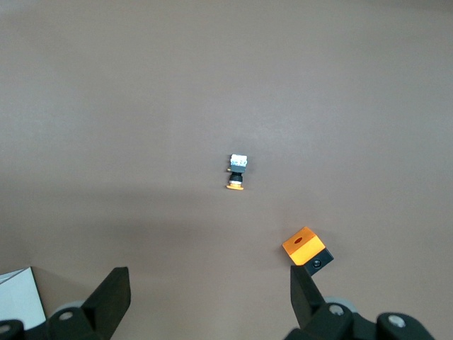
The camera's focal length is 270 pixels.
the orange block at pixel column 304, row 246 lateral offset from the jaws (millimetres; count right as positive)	173
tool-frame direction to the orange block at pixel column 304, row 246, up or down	down
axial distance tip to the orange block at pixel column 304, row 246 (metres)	0.388
